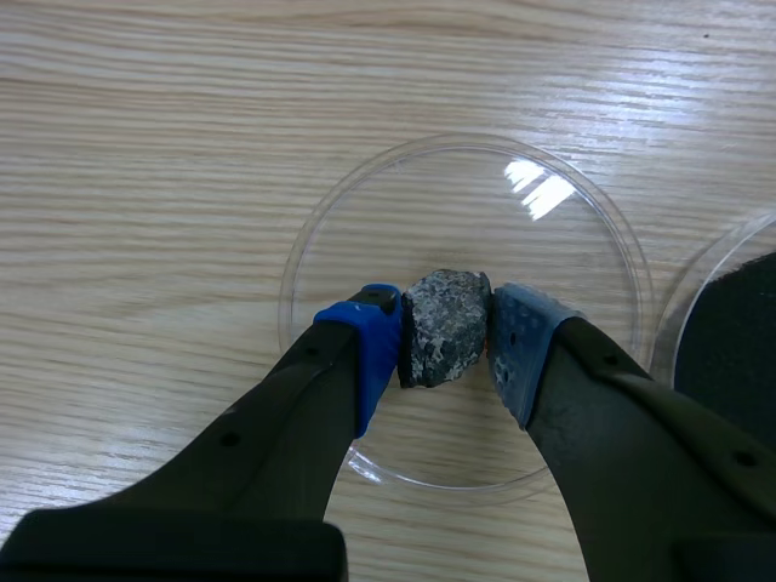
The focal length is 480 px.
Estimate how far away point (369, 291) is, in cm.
13.4
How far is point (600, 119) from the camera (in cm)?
12.5
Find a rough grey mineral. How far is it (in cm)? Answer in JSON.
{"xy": [445, 306], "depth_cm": 13.2}
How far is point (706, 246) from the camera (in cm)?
12.3
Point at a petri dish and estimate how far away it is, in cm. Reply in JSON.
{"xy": [491, 205], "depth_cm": 12.6}
